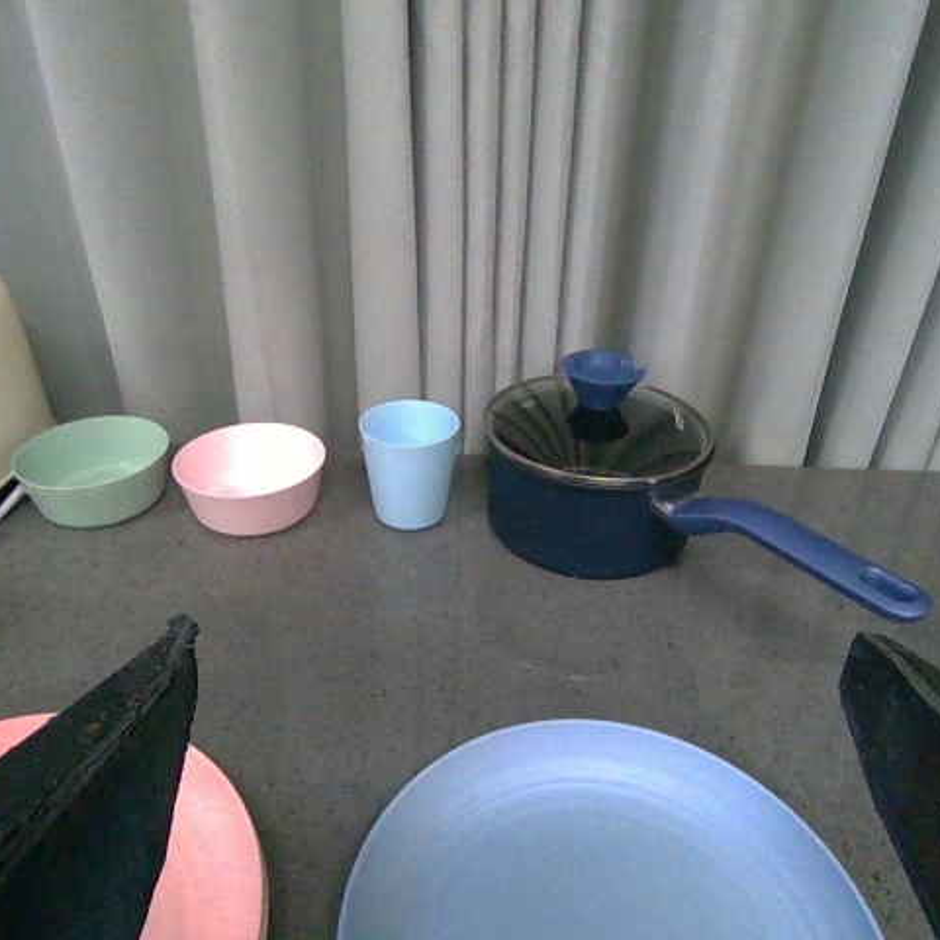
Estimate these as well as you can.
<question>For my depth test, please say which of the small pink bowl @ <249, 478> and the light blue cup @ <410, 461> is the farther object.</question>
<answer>The small pink bowl</answer>
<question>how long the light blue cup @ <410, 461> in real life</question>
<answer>10.5 cm</answer>
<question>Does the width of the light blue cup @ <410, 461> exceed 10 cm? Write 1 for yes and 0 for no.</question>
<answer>0</answer>
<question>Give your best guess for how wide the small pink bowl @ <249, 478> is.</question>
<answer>11.0 cm</answer>
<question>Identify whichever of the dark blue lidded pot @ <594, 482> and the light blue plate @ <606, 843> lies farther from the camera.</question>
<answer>The dark blue lidded pot</answer>
